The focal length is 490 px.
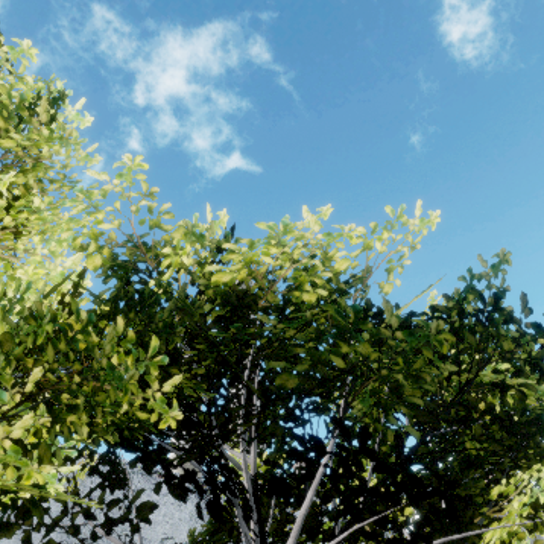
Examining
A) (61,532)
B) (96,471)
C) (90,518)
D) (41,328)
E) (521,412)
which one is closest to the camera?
(41,328)

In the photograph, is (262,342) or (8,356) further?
(262,342)

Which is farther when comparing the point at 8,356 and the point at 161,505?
the point at 161,505

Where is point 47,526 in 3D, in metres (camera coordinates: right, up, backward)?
(-2.68, -3.08, -5.92)

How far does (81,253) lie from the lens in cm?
639

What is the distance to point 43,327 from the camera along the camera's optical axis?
3.82 metres

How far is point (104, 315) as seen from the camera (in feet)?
17.3

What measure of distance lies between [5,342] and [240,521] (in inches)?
142

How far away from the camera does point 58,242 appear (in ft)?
20.4

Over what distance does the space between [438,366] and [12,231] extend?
6.23 metres

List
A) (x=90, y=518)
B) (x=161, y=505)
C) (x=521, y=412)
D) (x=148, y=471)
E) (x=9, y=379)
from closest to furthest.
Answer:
(x=9, y=379), (x=521, y=412), (x=148, y=471), (x=90, y=518), (x=161, y=505)

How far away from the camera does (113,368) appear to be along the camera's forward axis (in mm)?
3581

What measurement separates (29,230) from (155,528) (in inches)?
363

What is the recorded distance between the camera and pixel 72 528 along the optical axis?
5992 mm

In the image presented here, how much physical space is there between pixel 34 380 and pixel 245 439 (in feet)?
7.54

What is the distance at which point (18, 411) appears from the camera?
13.0ft

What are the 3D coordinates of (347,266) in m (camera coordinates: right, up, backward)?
(0.89, 0.05, -5.63)

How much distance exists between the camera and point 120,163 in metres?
5.50

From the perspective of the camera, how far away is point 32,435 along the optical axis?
377cm

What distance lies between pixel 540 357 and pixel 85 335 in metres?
4.88

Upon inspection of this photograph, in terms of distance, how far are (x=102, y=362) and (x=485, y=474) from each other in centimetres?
478

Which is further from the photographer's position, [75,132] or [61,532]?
[61,532]

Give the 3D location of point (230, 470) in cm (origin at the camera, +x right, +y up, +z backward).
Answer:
(-34, -167, -405)
